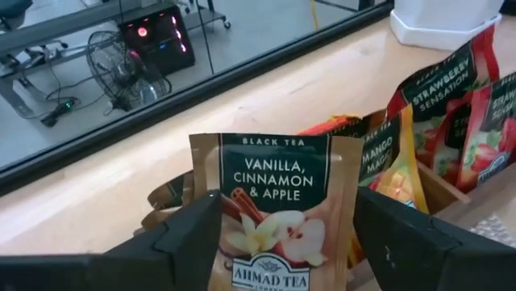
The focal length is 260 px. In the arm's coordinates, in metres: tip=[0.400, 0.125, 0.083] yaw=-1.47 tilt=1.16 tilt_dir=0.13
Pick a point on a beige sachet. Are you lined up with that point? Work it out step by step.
Beige sachet: pixel (276, 212)
Going straight down, the gripper lands at: (284, 193)
Error right in the picture ≈ -0.004 m
Error up in the picture ≈ -0.012 m
Picture right, in the arm's axes = (cos(yaw), sin(yaw)) = (cos(-1.47), sin(-1.47)) = (0.101, -0.995)
Picture up, in the arm's axes = (-sin(yaw), cos(yaw)) = (0.995, 0.101)
Move = error right × picture right + error up × picture up = -0.004 × (0.101, -0.995) + (-0.012) × (0.995, 0.101) = (-0.012, 0.003) m
New position = tip + move = (0.400, 0.125) + (-0.012, 0.003) = (0.388, 0.128) m
Length of the move = √((-0.012)² + 0.003²) = 0.012 m
Lined up (within 0.02 m)? 0.012 < 0.02, so yes
